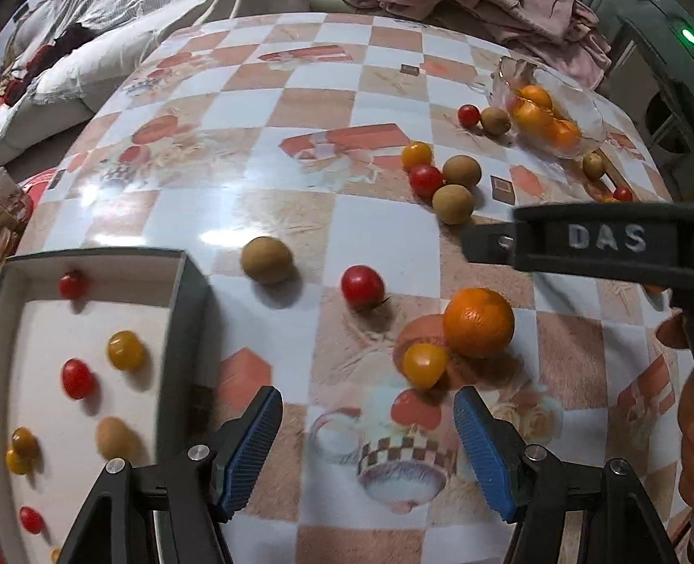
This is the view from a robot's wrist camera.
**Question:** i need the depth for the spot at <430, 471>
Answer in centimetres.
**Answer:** 13.0 centimetres.

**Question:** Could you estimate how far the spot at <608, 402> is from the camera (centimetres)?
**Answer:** Maybe 14.3 centimetres.

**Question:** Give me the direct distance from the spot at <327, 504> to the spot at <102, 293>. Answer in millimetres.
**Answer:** I get 188 millimetres.

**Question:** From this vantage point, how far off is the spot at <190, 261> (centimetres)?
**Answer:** That's 13.7 centimetres.

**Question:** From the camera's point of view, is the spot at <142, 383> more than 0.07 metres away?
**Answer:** Yes.

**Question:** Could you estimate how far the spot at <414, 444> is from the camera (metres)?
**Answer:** Close to 0.136 metres.

